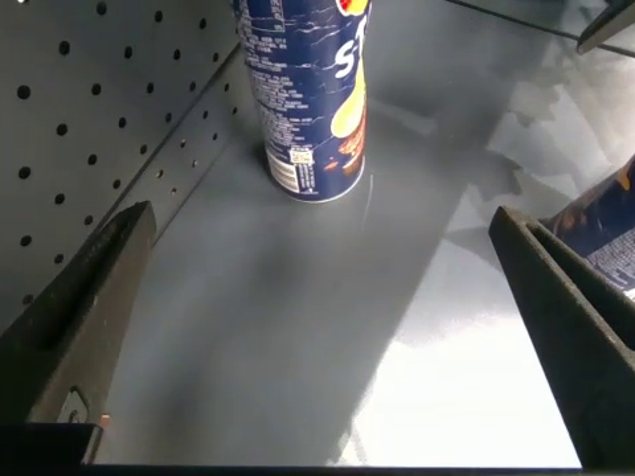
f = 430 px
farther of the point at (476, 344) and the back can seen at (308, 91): the point at (476, 344)
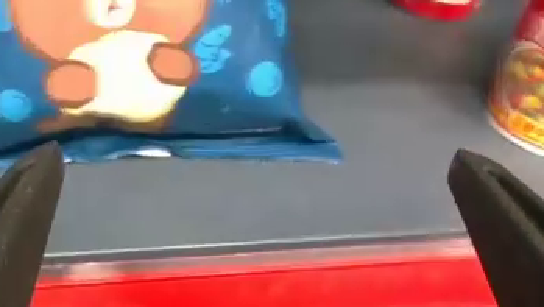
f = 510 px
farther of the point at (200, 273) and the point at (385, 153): the point at (385, 153)
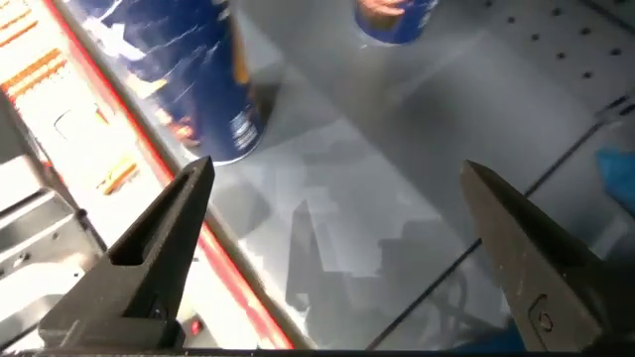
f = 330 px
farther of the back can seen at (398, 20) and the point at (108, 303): the back can seen at (398, 20)
